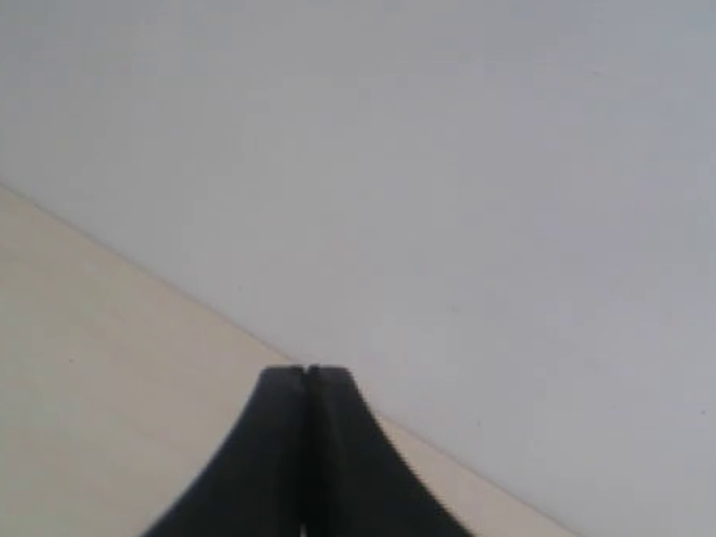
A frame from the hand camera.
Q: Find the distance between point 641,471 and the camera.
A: Depth: 70.3 cm.
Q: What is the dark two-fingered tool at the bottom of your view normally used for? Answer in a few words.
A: Gripping and holding things
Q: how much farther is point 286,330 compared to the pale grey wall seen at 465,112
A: 9.5 cm behind.
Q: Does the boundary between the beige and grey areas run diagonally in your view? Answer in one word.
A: Yes
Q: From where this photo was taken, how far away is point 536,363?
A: It's 67.3 cm away.
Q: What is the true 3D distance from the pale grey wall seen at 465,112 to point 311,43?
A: That's roughly 12.9 cm.
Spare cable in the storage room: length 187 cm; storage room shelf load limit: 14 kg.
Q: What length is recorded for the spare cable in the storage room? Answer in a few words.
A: 187 cm
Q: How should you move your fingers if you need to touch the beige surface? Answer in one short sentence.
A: Approach it slowly and touch it lightly so you don't scrape it.
